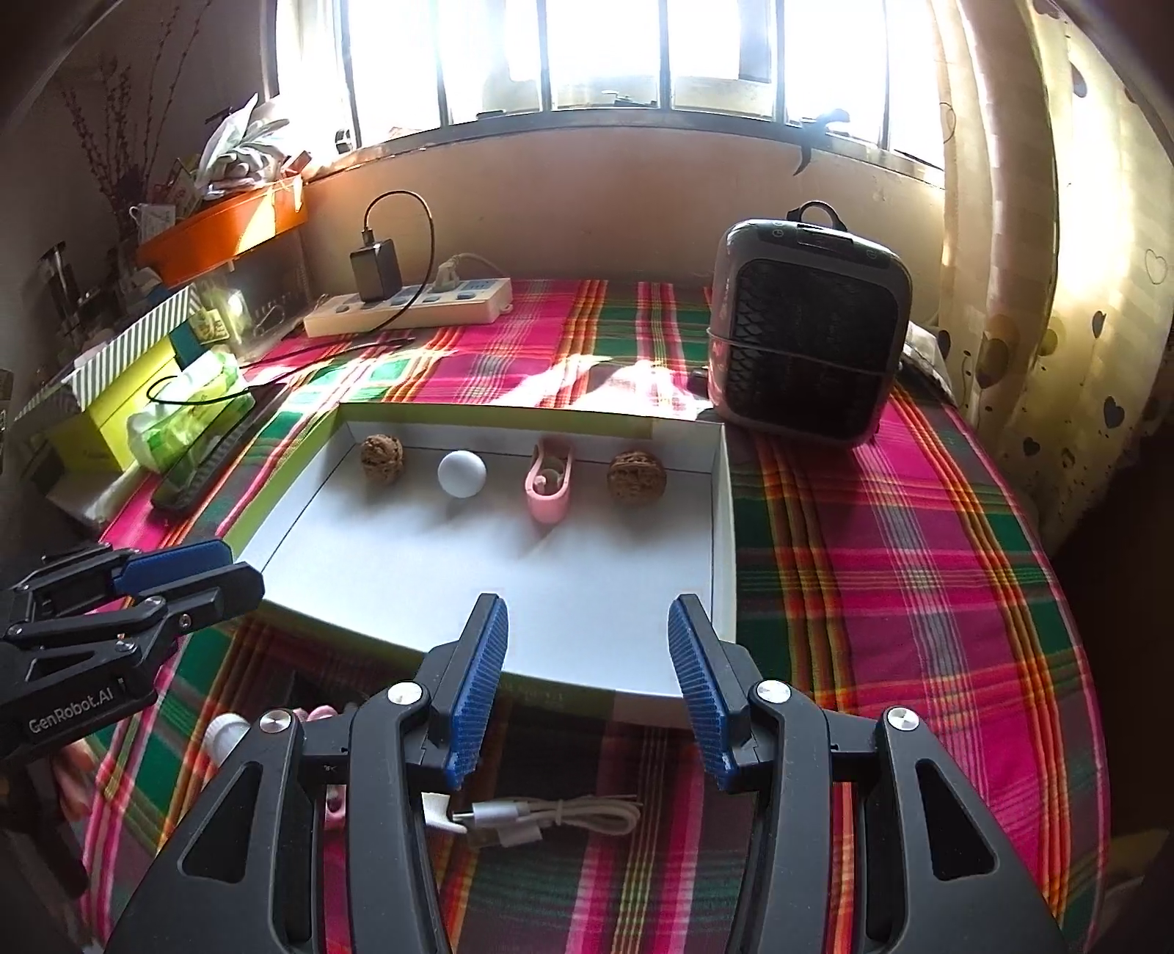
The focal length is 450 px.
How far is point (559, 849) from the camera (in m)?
0.121
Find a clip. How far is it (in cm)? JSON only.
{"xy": [548, 489], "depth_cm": 22.9}
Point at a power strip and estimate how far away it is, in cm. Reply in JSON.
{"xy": [411, 305], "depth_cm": 41.9}
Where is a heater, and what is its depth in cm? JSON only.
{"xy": [806, 338], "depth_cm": 21.5}
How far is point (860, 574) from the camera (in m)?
0.195
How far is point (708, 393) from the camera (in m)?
0.310
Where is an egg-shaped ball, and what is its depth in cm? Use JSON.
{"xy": [462, 474], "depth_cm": 23.0}
